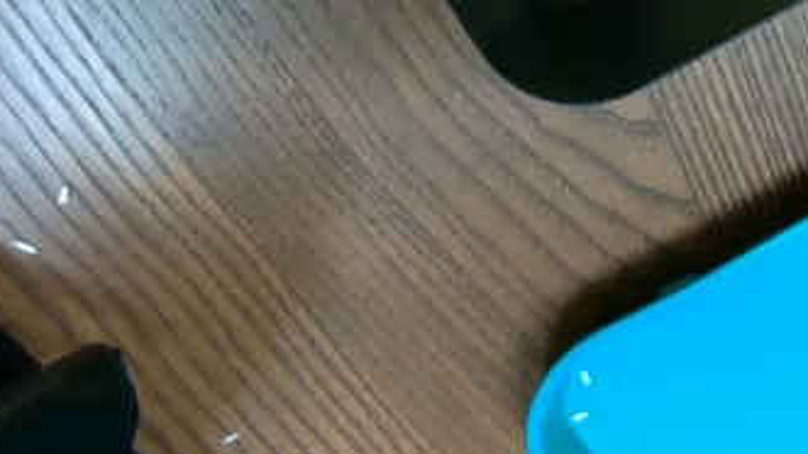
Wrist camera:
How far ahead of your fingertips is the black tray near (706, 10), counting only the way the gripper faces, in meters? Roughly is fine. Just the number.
0.10
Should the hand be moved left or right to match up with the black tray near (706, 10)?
right
